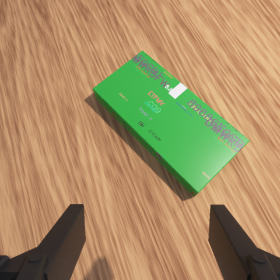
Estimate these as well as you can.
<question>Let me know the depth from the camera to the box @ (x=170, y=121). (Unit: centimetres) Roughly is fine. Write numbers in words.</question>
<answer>Twenty-eight centimetres.</answer>
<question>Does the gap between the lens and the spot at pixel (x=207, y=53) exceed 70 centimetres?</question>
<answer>No.</answer>
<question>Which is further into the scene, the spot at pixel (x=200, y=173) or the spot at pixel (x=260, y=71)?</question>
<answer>The spot at pixel (x=260, y=71).</answer>
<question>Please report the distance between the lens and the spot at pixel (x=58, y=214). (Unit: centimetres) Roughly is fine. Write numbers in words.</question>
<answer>Twenty-seven centimetres.</answer>
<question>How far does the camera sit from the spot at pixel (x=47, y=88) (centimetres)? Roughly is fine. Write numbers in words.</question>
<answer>Thirty-three centimetres.</answer>
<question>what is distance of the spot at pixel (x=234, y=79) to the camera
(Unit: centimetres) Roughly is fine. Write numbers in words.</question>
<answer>Thirty-two centimetres.</answer>
